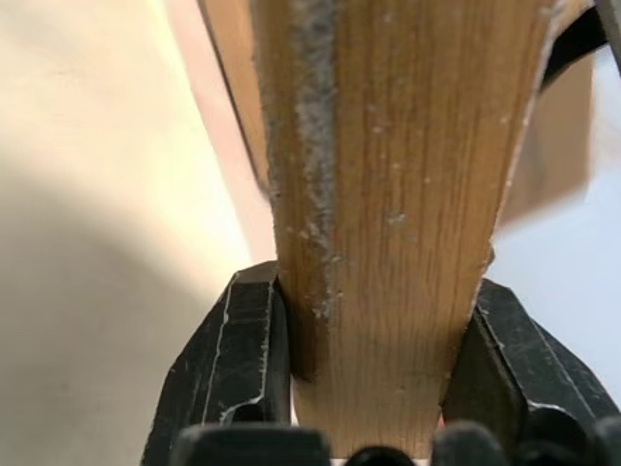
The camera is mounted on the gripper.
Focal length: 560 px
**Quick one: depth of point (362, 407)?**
9.4 centimeters

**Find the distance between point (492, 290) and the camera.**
8.6 centimeters

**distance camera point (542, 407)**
6.2 centimeters

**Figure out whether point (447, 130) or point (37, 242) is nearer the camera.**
point (447, 130)

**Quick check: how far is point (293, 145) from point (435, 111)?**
1.6 centimeters

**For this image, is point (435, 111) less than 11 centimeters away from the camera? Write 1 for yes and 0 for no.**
1

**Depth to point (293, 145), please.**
6.4 centimeters

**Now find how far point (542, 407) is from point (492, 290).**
2.6 centimeters

